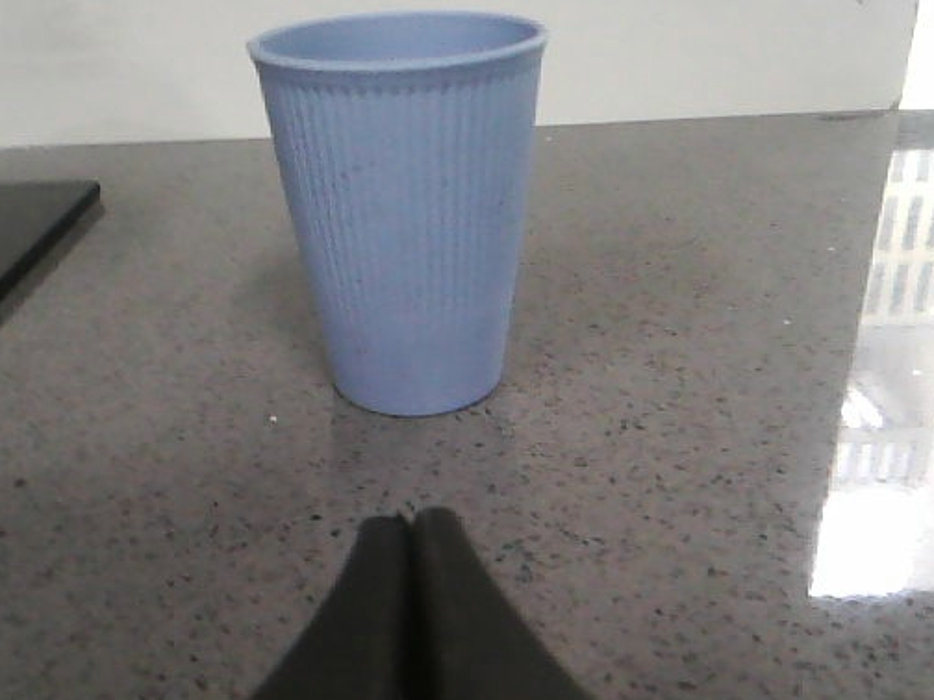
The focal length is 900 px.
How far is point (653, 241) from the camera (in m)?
0.391
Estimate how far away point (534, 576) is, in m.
0.212
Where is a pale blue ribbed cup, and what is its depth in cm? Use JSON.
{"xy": [401, 113], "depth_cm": 22.0}
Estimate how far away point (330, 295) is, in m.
0.258
